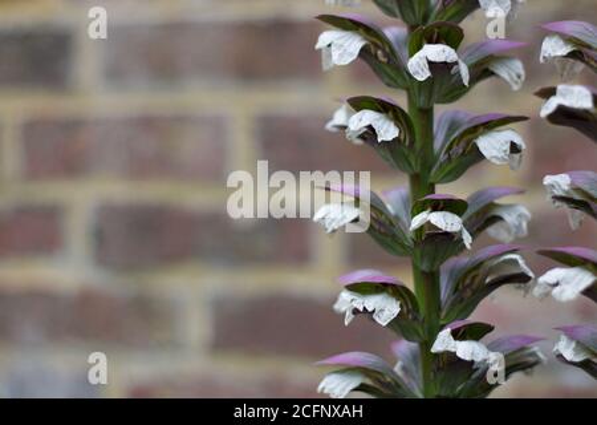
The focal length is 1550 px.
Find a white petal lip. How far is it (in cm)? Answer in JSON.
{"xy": [368, 304], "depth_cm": 90.5}
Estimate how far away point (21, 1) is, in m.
1.736
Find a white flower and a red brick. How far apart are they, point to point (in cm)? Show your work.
White flower: at (464, 349), depth: about 89.8 cm
Red brick: at (211, 52), depth: about 167.6 cm
Offset in the image plane: about 31.5 cm
Depth offset = 167.6 - 89.8 = 77.8 cm
Total distance = sqrt(offset in the image plane^2 + depth offset^2) = sqrt(31.5^2 + 77.8^2) = 83.9 cm
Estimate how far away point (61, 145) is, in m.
1.721
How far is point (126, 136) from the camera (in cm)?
170.0
